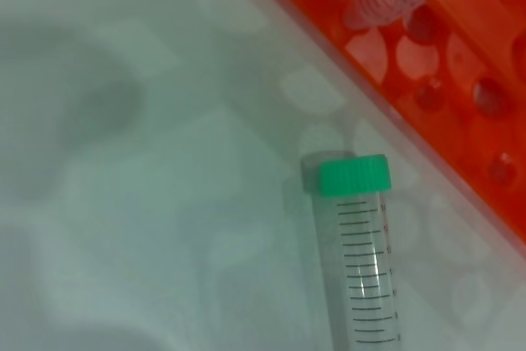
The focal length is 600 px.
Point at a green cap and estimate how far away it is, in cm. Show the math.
Pixel: (344, 178)
Endpoints: (319, 181), (388, 171)
Span in the image = √((388 - 319)² + (181 - 171)²) = 70 px
Physical span ≈ 2.1 cm
Depth = focal length × physical span / span in the image = 600 × 2.1 / 70 = 18.0 cm
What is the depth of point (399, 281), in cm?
20.2
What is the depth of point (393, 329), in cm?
19.9
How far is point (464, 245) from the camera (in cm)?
21.2
